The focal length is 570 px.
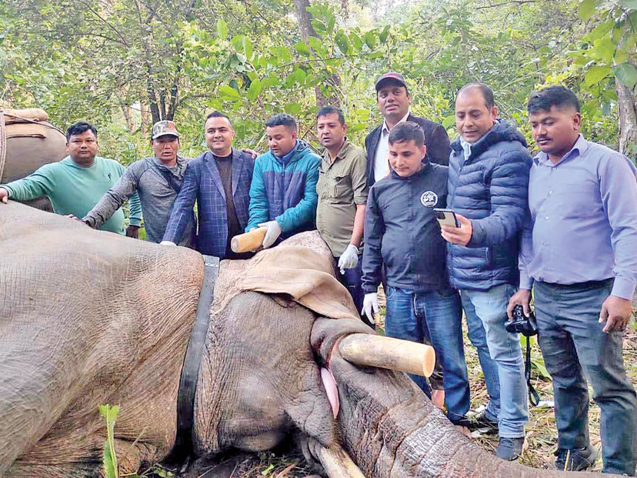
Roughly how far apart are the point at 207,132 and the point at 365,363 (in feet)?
8.64

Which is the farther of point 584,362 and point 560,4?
point 560,4

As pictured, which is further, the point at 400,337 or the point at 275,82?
the point at 275,82

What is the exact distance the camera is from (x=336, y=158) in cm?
408

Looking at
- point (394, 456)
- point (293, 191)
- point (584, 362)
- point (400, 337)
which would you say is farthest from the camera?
point (293, 191)

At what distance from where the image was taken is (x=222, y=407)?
2723 mm

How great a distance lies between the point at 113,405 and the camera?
8.78ft

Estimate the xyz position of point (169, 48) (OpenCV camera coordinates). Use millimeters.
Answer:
(-2495, -3198, 9563)

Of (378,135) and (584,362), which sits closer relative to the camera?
(584,362)

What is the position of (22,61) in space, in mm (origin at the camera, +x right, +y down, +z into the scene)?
(-3830, -2291, 7387)

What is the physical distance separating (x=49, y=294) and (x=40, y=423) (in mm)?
572

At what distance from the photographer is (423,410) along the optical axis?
2.32 metres

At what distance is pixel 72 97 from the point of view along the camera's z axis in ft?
27.8

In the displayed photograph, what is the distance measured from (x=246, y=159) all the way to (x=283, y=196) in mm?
558

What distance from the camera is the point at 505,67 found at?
31.8ft

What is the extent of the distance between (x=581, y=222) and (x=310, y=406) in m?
1.53

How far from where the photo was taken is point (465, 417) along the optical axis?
11.3 ft

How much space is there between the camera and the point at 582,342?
2.64 metres

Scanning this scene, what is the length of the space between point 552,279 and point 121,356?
2069 mm

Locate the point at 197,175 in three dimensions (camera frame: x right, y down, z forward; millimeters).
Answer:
(-921, -479, 4336)

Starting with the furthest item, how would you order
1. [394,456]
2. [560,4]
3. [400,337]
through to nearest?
1. [560,4]
2. [400,337]
3. [394,456]

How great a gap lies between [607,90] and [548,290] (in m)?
2.92

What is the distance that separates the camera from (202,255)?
11.0 feet
